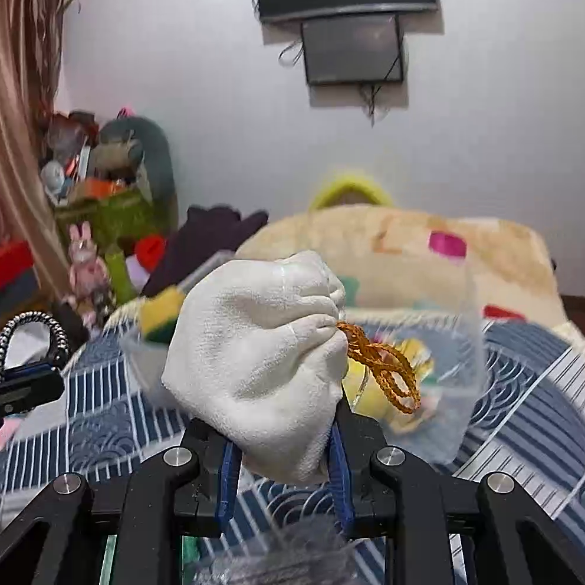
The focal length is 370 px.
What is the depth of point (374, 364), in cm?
14.5
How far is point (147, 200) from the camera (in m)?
1.647
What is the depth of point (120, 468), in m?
0.249
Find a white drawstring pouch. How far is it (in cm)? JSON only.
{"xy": [256, 362], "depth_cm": 9.2}
